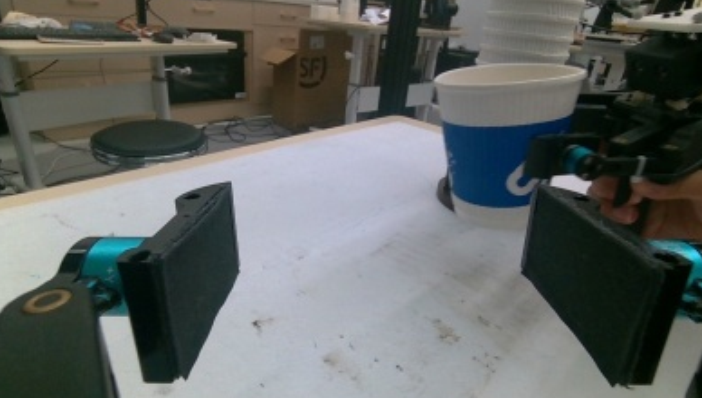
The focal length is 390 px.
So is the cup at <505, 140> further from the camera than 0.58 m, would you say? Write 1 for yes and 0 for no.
0
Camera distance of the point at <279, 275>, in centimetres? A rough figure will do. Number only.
28
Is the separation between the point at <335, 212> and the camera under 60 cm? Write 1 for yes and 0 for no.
1
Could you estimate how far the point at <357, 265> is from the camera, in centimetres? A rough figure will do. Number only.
30
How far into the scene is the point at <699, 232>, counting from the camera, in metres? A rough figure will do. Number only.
0.26
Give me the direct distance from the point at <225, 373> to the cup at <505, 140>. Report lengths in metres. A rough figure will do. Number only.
0.20
